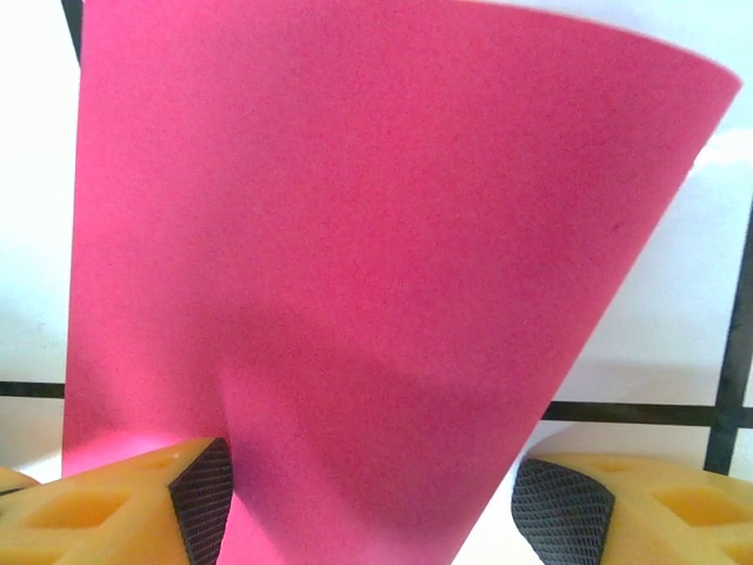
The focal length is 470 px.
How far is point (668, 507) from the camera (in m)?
0.07
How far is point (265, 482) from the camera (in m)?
0.09
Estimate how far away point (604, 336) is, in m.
0.07
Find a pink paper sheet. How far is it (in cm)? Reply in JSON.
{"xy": [365, 218], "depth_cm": 6.8}
